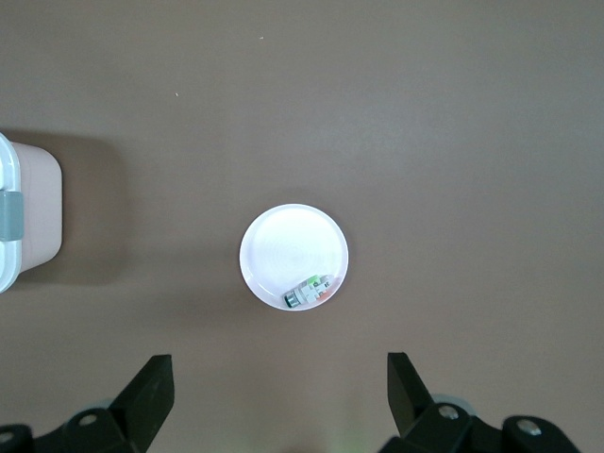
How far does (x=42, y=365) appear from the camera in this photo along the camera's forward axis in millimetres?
660

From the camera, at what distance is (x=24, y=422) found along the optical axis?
0.673 meters

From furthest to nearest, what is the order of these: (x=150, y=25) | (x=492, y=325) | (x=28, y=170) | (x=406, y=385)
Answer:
(x=492, y=325)
(x=150, y=25)
(x=28, y=170)
(x=406, y=385)

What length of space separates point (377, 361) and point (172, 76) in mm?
608

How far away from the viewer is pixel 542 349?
658 mm

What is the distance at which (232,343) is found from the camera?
656 millimetres

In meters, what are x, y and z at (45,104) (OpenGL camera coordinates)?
(-0.432, 0.207, -0.606)

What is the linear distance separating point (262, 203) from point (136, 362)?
14.69 inches

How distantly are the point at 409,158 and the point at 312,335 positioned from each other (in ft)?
1.157

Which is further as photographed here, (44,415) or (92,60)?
(44,415)

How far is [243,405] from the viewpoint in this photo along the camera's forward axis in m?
0.670

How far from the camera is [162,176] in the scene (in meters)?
0.621

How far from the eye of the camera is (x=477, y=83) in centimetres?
60.2

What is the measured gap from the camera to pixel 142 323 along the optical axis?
65.1 centimetres

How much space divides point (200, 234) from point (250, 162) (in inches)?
5.95

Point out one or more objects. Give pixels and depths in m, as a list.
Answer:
- table [280, 373]: 0.663 m

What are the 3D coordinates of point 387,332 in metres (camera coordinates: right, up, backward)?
(0.149, -0.188, -0.654)
